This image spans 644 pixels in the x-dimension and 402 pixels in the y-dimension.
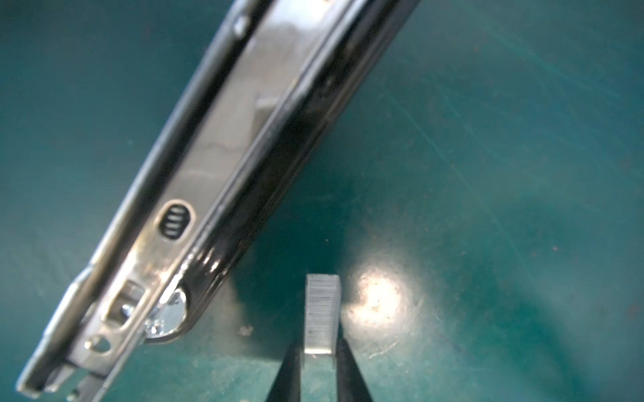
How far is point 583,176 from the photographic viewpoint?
0.08m

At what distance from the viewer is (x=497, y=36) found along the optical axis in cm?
6.9

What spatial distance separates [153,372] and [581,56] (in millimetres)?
194

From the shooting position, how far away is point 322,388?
106mm

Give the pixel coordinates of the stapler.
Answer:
(215,166)

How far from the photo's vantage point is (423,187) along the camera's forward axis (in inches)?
3.21

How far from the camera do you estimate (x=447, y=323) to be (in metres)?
0.10

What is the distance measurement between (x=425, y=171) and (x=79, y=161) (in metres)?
0.12

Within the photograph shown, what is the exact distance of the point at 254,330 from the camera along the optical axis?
9.5 cm

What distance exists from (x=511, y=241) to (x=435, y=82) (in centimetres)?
6.5

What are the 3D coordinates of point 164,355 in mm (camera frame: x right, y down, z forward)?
(-66, 56, 96)

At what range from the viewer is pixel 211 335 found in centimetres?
9.5

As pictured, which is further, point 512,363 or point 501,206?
point 512,363

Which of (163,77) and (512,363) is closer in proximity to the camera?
(163,77)

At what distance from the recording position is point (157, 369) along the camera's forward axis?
0.10 m

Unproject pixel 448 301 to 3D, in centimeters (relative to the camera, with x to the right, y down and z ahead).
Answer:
(5.6, 3.5, 9.6)

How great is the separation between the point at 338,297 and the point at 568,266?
97 millimetres
